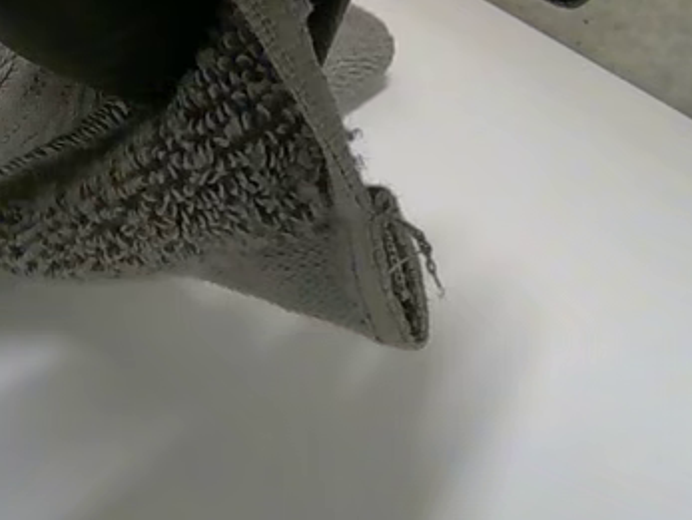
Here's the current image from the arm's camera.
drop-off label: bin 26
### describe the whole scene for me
A grey terry cloth with a hemmed edge is bunched up over a smooth white surface, with a loose thread hanging off its corner. A dark, blurry shape covers part of the upper left. A grey area shows past the white surface at the upper right.

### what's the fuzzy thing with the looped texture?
a grey terry towel or cloth

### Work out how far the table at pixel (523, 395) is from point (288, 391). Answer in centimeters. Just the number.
10.6

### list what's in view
A grey looped-texture cloth, a white surface, a dark shape at the upper left and a grey area at the upper right.

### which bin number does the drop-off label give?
bin 26

